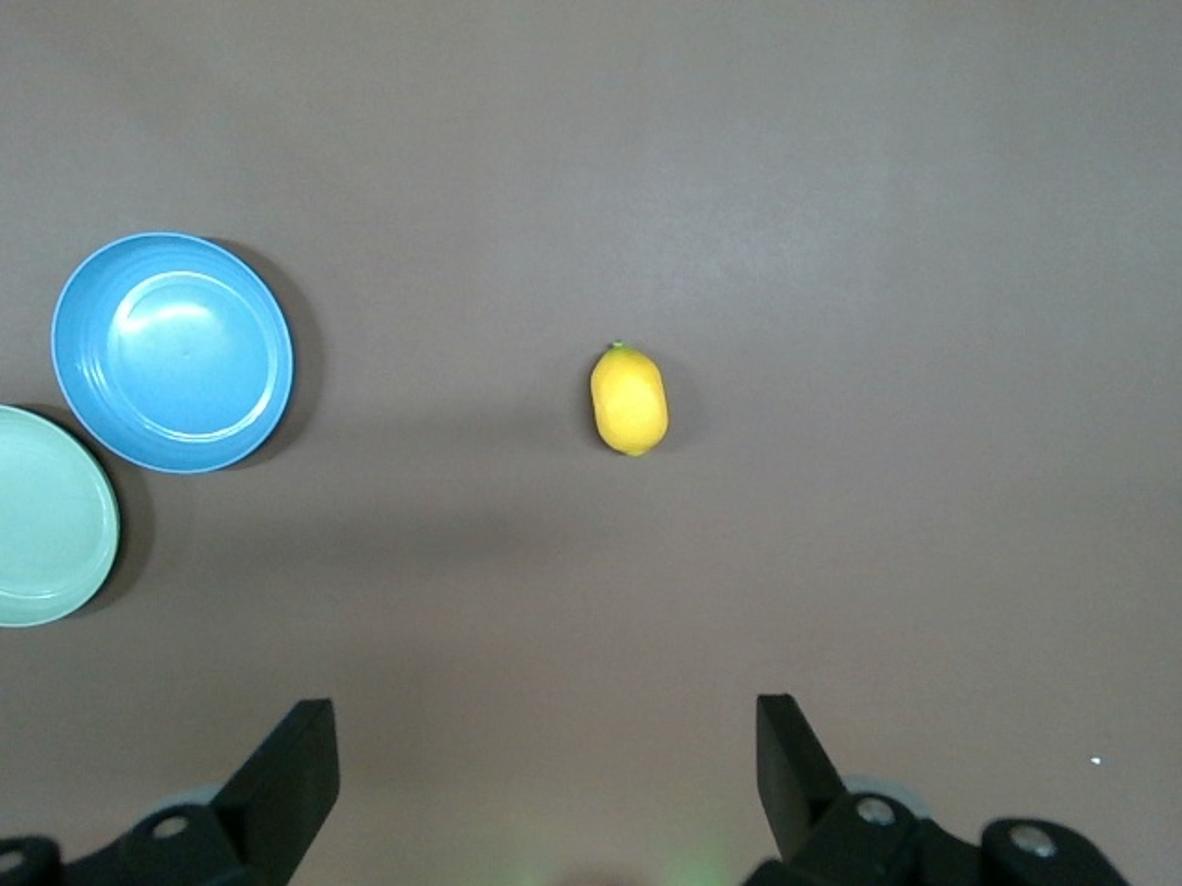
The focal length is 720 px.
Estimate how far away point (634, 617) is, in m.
0.65
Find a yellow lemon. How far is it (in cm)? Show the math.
Position in the image: (625, 379)
Opposite edges: (619, 341), (638, 454)
Size in pixels = sqrt((638 - 619)**2 + (454 - 341)**2) = 115 px
True size ~ 9.4 cm
Distance = focal length * true size / size in pixels = 720 * 9.4 / 115 = 58.9 cm
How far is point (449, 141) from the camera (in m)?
0.58
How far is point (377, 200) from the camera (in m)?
0.58
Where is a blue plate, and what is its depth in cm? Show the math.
Position in the image: (170, 333)
Opposite edges: (52, 352), (290, 352)
Size in pixels = 290 - 52 = 238 px
True size ~ 19.5 cm
Distance = focal length * true size / size in pixels = 720 * 19.5 / 238 = 59.0 cm
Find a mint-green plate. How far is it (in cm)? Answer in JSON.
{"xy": [60, 515], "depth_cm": 62.5}
